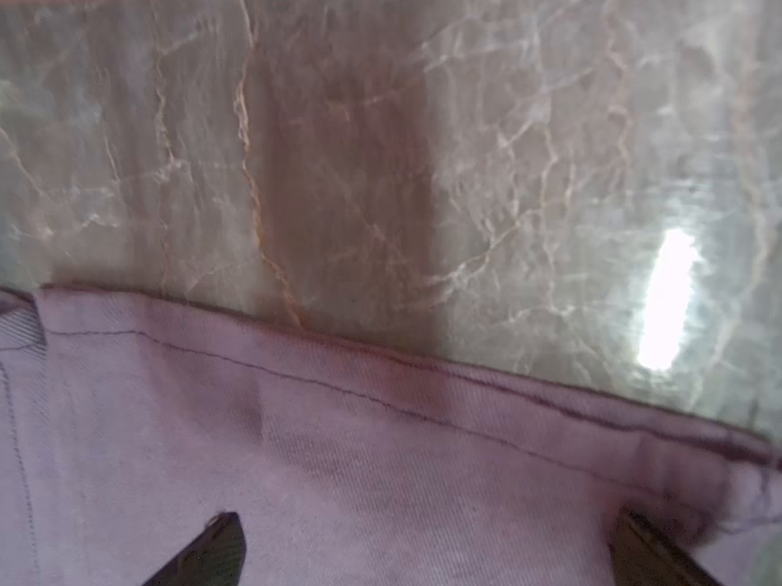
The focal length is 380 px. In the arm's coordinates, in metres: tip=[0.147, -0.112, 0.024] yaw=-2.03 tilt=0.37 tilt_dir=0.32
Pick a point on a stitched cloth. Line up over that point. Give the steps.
Stitched cloth: pixel (427, 488)
Where the gripper would land: (441, 496)
Offset right in the picture ≈ -0.004 m
Offset up in the picture ≈ 0.002 m
Picture right, in the arm's axes = (cos(yaw), sin(yaw)) = (cos(-2.03), sin(-2.03)) = (-0.443, -0.896)
Picture up, in the arm's axes = (-sin(yaw), cos(yaw)) = (0.896, -0.443)
Move = offset right × picture right + offset up × picture up = -0.004 × (-0.443, -0.896) + 0.002 × (0.896, -0.443) = (0.004, 0.003) m
New position = tip + move = (0.147, -0.112) + (0.004, 0.003) = (0.151, -0.109) m
Distance to move = √(0.004² + 0.003²) = 0.005 m
Lined up before moving (within 0.02 m)? 0.005 < 0.02, so yes
